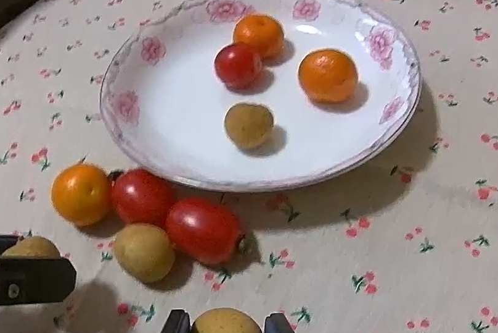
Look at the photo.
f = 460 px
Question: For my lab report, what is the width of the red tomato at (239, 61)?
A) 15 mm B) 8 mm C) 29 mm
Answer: C

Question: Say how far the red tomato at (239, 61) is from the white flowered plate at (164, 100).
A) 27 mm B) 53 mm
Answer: B

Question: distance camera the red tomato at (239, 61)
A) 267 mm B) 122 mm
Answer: A

